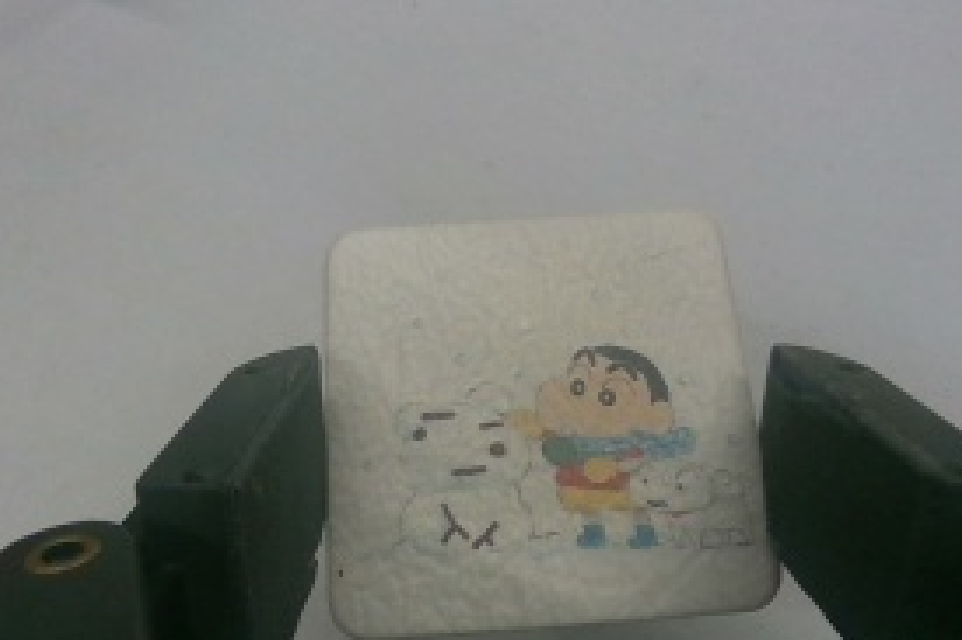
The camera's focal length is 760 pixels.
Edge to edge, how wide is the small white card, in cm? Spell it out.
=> Five centimetres
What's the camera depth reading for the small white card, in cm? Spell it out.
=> Nine centimetres
